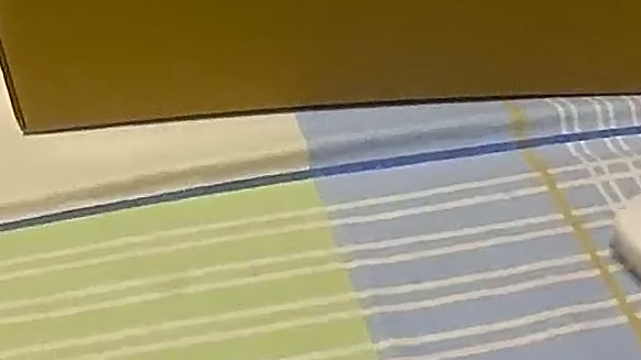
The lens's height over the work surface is 16.0 cm.
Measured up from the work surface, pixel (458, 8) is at 3.7 cm.
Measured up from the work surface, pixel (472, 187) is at 0.0 cm.
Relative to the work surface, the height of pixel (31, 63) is 2.8 cm.
